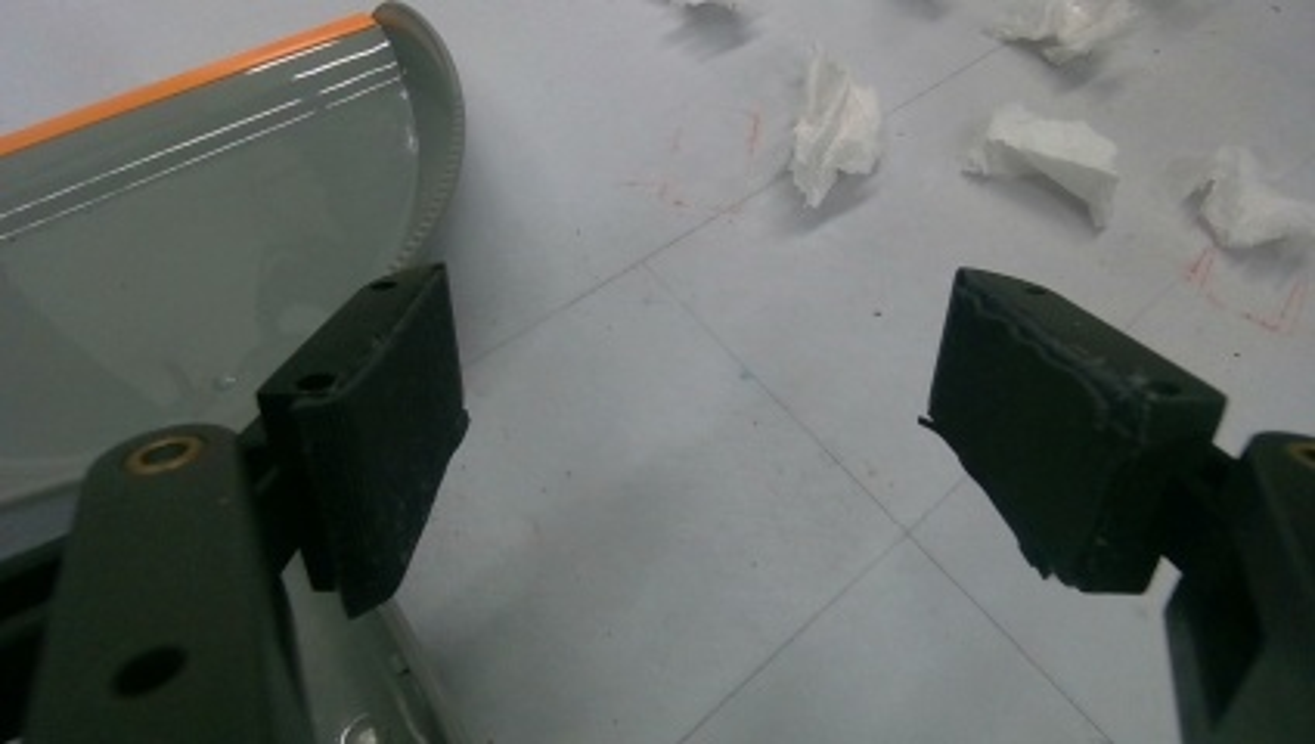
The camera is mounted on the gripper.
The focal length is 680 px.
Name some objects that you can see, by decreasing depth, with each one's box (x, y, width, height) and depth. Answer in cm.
1. crumpled white tissue: [791, 50, 90, 158], 19.4 cm
2. crumpled white tissue: [1194, 146, 121, 105], 18.7 cm
3. crumpled white tissue: [965, 102, 155, 124], 18.7 cm
4. gray plastic dustpan: [0, 3, 465, 502], 17.7 cm

